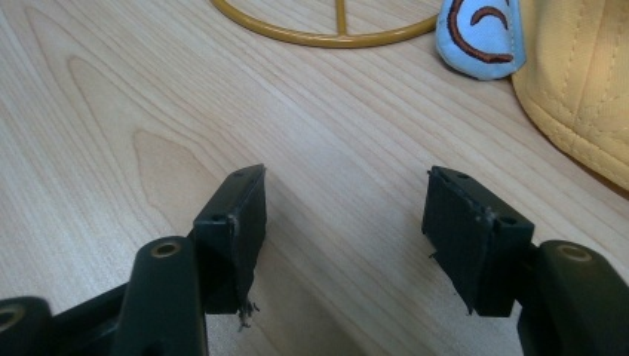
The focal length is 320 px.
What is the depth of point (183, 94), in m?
0.137
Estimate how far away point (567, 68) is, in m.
0.113
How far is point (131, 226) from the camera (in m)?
0.109
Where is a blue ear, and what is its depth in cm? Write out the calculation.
Position in the image: (482, 37)
Opposite edges: (436, 40), (522, 40)
Size in the image = 522 - 436 = 86 px
Physical size: about 3.4 cm
Depth = focal length * physical size / size in the image = 320 * 3.4 / 86 = 12.7 cm
